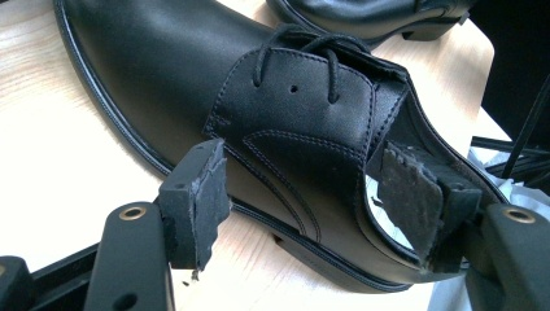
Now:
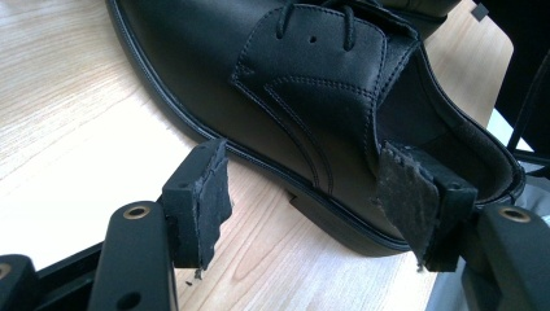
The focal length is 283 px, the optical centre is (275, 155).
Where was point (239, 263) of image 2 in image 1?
out of view
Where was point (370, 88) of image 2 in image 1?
[358, 147]
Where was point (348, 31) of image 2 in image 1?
[332, 82]
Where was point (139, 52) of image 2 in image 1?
[102, 93]
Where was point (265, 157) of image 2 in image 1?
[247, 204]
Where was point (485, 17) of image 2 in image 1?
[466, 20]
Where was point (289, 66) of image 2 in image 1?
[269, 119]
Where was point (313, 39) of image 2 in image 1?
[294, 89]
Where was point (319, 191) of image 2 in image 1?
[307, 238]
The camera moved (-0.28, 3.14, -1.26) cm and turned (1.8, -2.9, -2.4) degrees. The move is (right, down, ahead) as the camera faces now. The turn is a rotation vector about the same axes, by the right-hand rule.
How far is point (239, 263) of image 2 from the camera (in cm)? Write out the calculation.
Same point in image 1: out of view, so can't triangulate
Depth by eye ~ 16.9 cm
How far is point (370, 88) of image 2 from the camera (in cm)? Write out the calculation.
Same point in image 1: (358, 147)
Lens distortion: small
Without the rotation = (358, 147) rotated by (-1.8, 2.9, 2.4) degrees = (374, 160)
Parallax in y = 160 - 88 = 72 px
Pixels from centre = 160 - 155 = 5 px
Depth = (focal length * move down - pixels from centre * move ahead) / parallax = (283 * 3.14 - 5 * (-1.26)) / 72 = (888.62 - (-6.3)) / 72 = 894.92 / 72 = 12.4 cm
